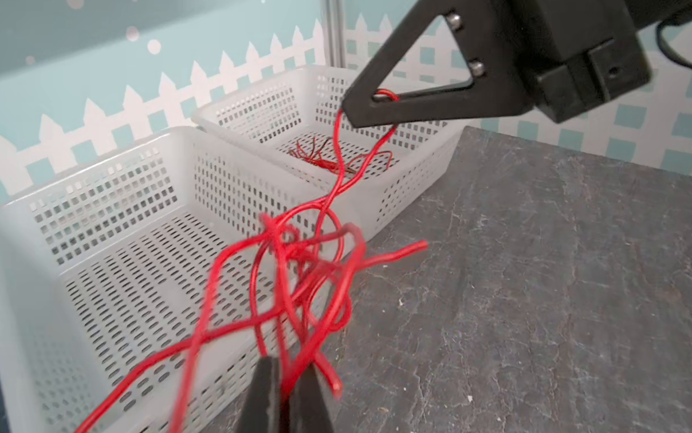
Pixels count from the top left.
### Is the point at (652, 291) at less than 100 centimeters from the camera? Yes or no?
Yes

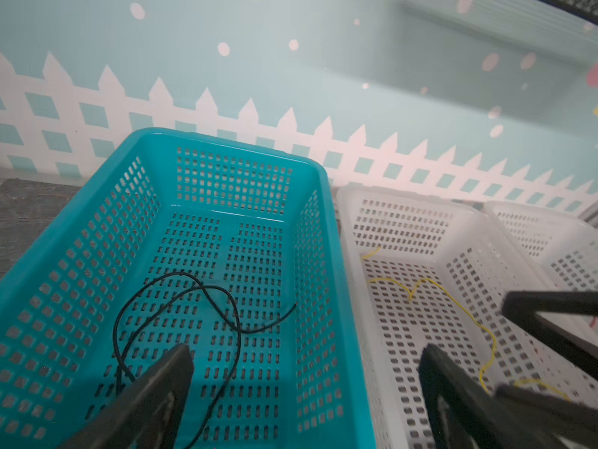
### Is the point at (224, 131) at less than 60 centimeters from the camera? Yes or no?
Yes

